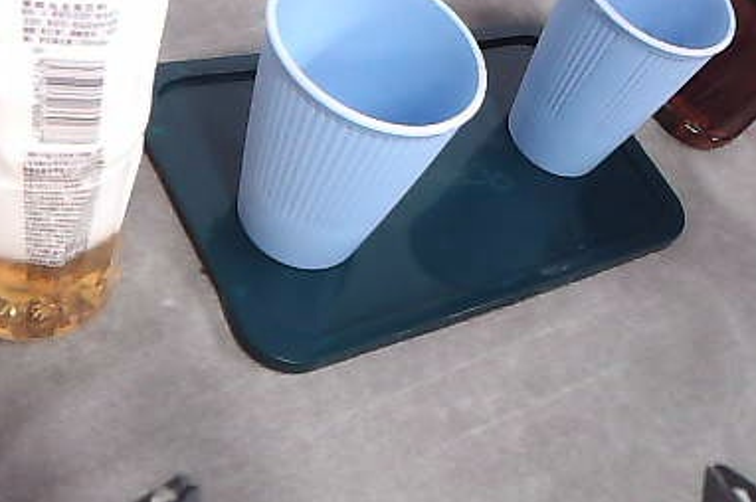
(1) Measuring sideways from the blue cup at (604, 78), which edge of the frame, right or left, could a ruler reach only in the longest distance?
Solution: left
(2) Would the horizontal pixel coordinate of the centre be larger than that of the blue cup?
Solution: no
